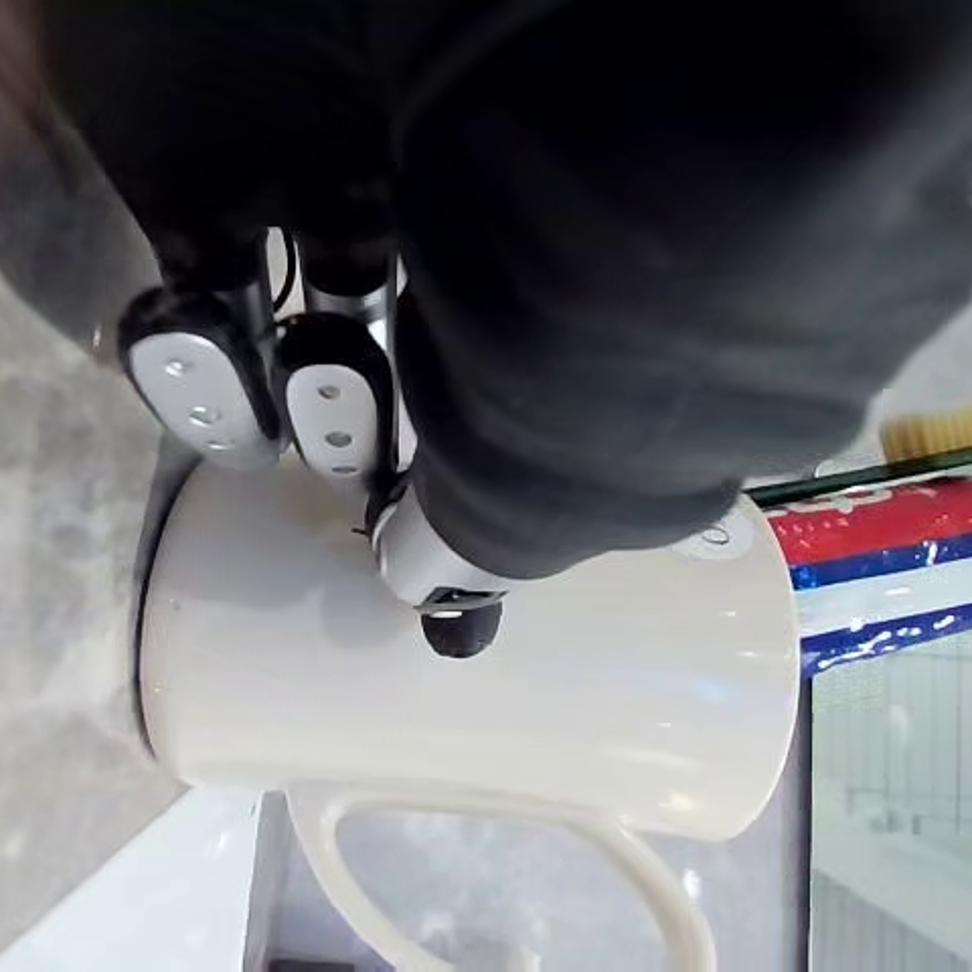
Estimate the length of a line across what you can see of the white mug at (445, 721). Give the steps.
True span ~ 15.1 cm
Edges: (142, 696), (785, 751)
Span in the image = sqrt((785 - 142)**2 + (751 - 696)**2) = 645 px
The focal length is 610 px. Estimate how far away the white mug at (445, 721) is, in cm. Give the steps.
Distance = focal length * true span / span in the image = 610 * 15.1 / 645 = 14.3 cm
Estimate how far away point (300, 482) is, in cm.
15.0
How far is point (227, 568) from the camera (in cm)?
14.3
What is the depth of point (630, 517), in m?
0.083
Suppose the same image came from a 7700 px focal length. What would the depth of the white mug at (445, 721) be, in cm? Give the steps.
Distance = focal length * true span / span in the image = 7700 * 15.1 / 645 = 180.3 cm
